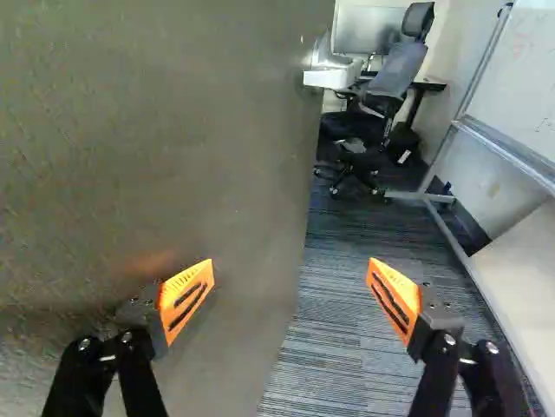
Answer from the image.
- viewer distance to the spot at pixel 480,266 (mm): 1144
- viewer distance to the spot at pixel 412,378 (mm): 830
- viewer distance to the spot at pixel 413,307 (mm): 119
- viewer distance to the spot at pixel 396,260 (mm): 1278
